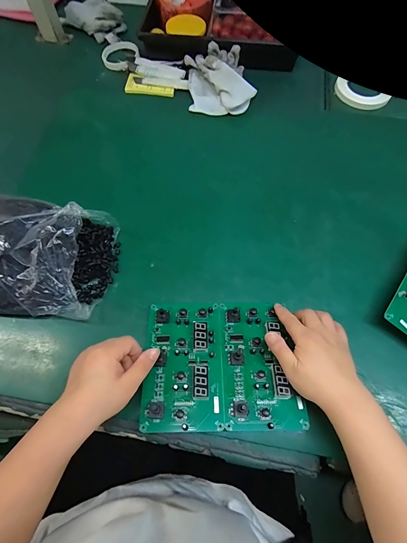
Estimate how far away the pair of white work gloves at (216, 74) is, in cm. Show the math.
Endpoints: (213, 41), (213, 116)
Real size ≈ 16.0 cm
Size in pixels = 116 - 41 = 75 px
Focal length ≈ 290 px
Depth = focal length * real size / size in pixels = 290 * 16.0 / 75 = 61.9 cm
